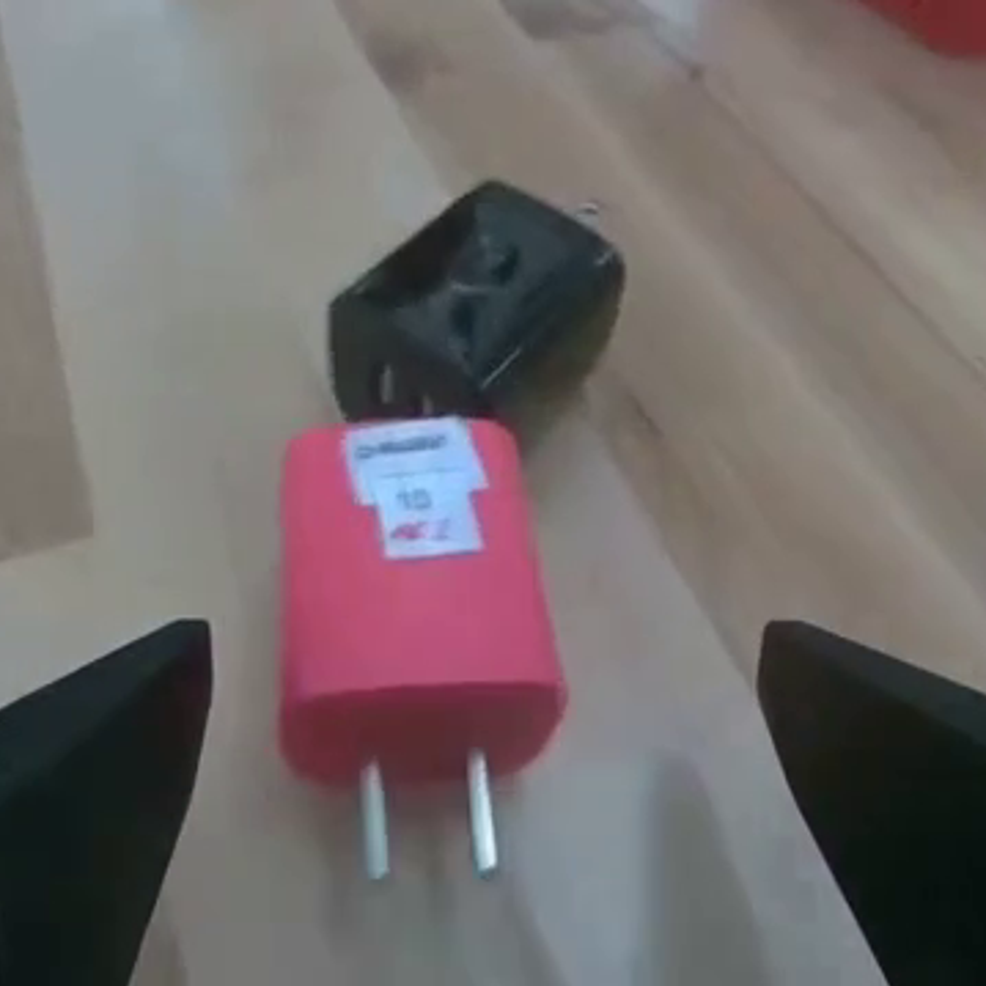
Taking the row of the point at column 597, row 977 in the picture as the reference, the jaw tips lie above it.
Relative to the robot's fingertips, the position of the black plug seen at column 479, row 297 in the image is higher.
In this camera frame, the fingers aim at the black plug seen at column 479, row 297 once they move up.
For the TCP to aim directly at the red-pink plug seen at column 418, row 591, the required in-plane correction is 0.9 cm left and 1.0 cm up.
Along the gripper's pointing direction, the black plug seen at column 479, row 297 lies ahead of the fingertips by 4.0 cm.
